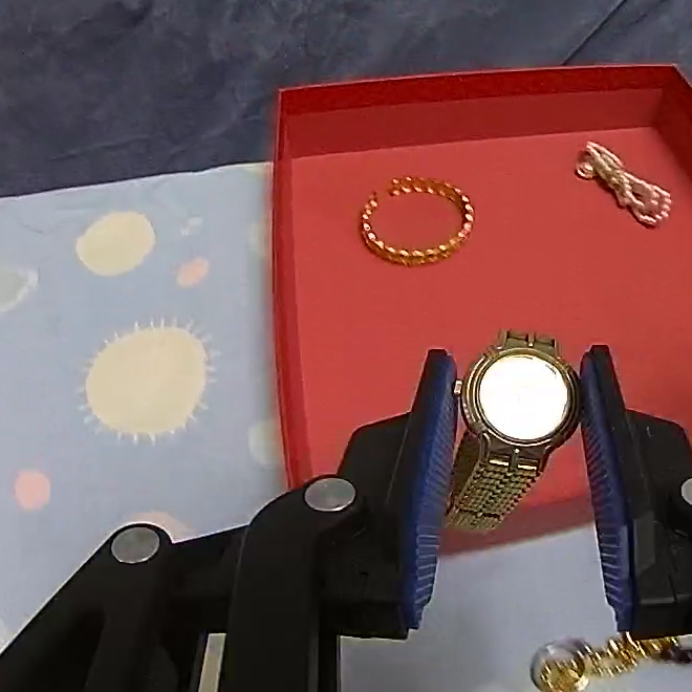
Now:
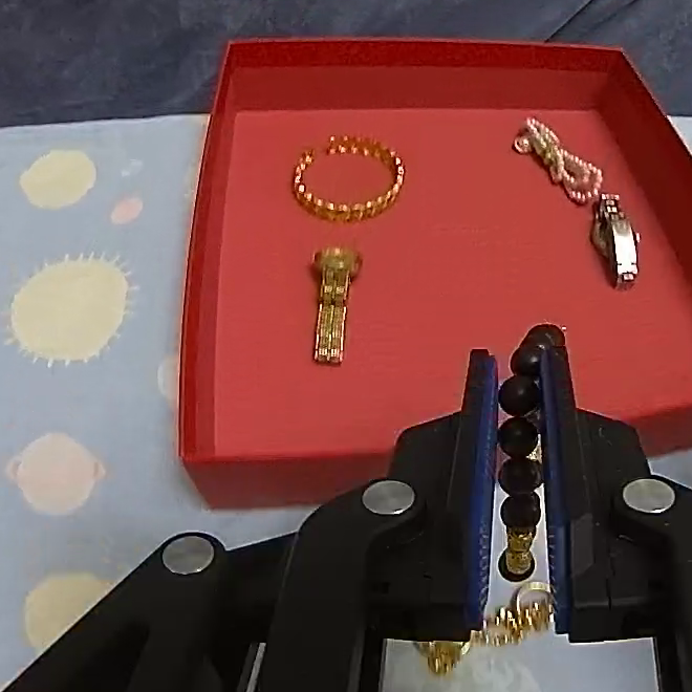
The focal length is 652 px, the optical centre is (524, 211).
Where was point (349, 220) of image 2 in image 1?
[423, 264]
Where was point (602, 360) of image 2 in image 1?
[690, 389]
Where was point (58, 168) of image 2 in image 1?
[114, 232]
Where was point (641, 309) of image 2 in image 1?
out of view
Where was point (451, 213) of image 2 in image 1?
[523, 248]
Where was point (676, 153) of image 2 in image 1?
out of view
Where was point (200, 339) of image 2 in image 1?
[294, 406]
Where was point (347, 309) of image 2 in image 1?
hidden
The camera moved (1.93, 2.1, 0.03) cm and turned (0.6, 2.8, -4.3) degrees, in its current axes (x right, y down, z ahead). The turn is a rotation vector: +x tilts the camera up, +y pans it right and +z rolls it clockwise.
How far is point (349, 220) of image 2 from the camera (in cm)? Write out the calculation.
In image 1: (423, 264)
Lens distortion: small
Corrected for the turn = (423, 264) rotated by (-0.6, -2.8, 4.3) degrees = (386, 262)
Shift in y = 262 - 220 = 42 px
Pixels from centre = 262 - 211 = 51 px
Depth = (focal length · move down - pixels from centre · move ahead) / shift = (652 · 2.1 - 51 · 0.03) / 42 = (1369.2 - 1.53) / 42 = 1367.67 / 42 = 32.6 cm
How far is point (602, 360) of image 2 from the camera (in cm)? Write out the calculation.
In image 1: (690, 389)
Lens distortion: too large to triangulate
Estimated depth ≈ 29.1 cm
